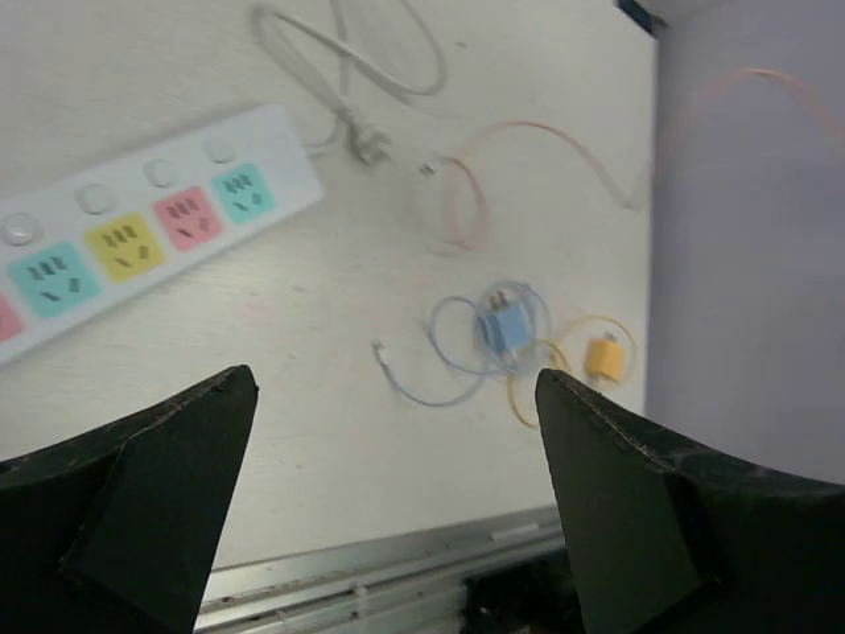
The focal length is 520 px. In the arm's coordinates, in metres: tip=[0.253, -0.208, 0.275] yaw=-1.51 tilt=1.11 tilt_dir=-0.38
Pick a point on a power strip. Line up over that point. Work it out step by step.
Power strip: at (145, 238)
Spot straight below the gripper: (155, 363)
Offset right in the image ~ -0.015 m
Offset up in the image ~ 0.077 m
Image right, in the arm's axes = (cos(yaw), sin(yaw)) = (cos(-1.51), sin(-1.51)) = (0.061, -0.998)
Image up, in the arm's axes = (-sin(yaw), cos(yaw)) = (0.998, 0.061)
Move = offset right * image right + offset up * image up = -0.015 * (0.061, -0.998) + 0.077 * (0.998, 0.061) = (0.076, 0.020) m
Goal = tip + move = (0.253, -0.208) + (0.076, 0.020) = (0.329, -0.188) m
Distance to move = sqrt(0.076**2 + 0.020**2) = 0.079 m
Already lined up (within 0.02 m)? 0.079 >= 0.02, so no
